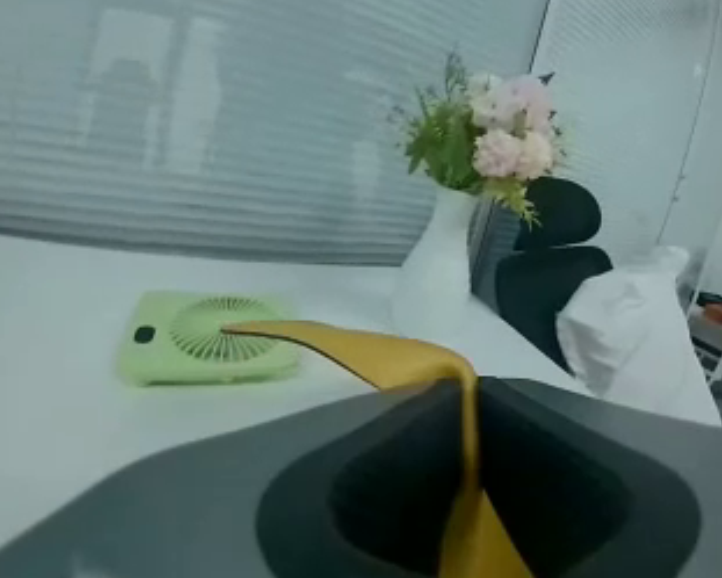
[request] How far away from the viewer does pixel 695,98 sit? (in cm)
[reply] 84.7 cm.
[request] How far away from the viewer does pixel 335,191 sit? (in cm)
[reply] 60.6 cm.
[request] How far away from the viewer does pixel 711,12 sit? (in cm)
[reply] 65.4 cm.
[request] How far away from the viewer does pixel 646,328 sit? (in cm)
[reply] 53.1 cm.
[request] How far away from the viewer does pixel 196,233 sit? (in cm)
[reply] 56.4 cm.
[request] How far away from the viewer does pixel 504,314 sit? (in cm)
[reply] 54.9 cm.
